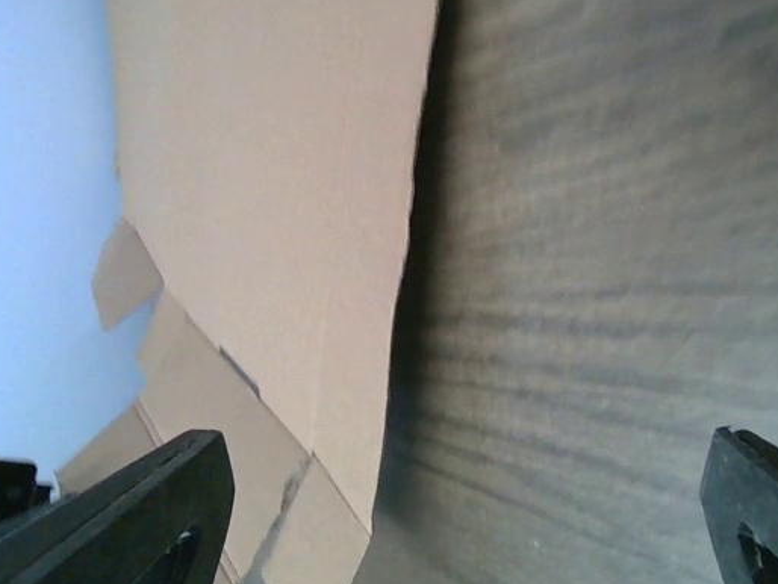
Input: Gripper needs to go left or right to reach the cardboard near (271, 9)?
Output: The answer is left.
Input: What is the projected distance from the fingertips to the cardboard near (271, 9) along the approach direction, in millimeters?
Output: About 255 millimeters.
